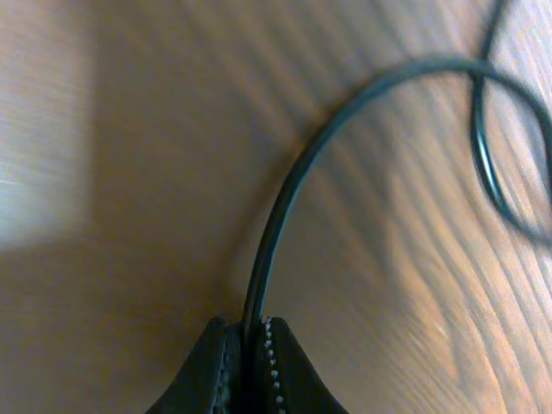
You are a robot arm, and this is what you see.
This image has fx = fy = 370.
Can you tell how far the spot at pixel [201, 220] is from the camera? Tell me briefly.
Estimated at 3.6 inches.
Ranking the spot at pixel [44, 315] and the spot at pixel [424, 129] by distance from the camera, which comes out farther? Answer in a sentence.
It's the spot at pixel [424, 129].
How far from the spot at pixel [44, 315] is the spot at pixel [81, 37]? Tell me briefly.
2.4 inches or so.
depth of the spot at pixel [81, 37]
Answer in a sentence.
It's about 2.9 inches away.
I want to know how far the spot at pixel [254, 35] is from the camera. Tell me briefly.
Around 3.7 inches.
